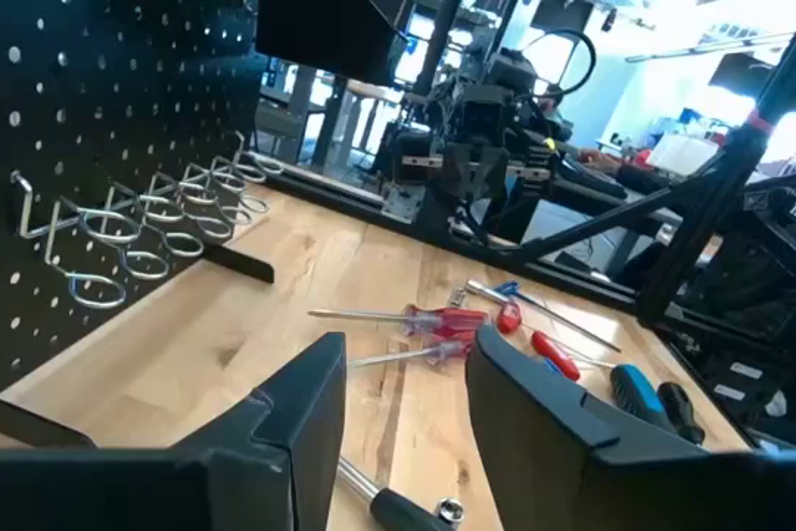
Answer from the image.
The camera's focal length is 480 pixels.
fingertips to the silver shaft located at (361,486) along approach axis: 5.1 inches.
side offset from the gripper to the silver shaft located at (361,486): 0.6 inches left.
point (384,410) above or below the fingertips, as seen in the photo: Below.
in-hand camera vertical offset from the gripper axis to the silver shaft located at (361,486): 6.5 inches down.
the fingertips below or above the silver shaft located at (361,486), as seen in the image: Above.
